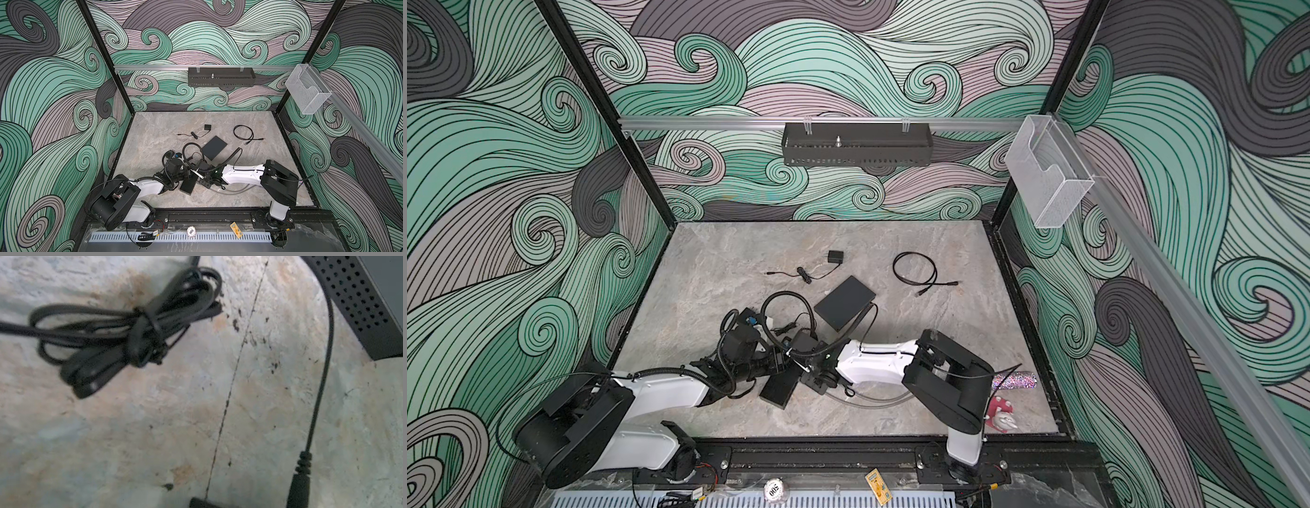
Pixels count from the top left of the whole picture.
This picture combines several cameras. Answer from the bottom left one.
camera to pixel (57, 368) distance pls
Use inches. 3.7 in
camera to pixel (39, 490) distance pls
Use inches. 3.4 in
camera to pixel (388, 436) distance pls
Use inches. 6.7 in
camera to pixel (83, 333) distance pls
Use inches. 3.6 in
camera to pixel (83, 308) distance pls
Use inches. 3.9 in
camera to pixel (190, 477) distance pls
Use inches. 4.2 in
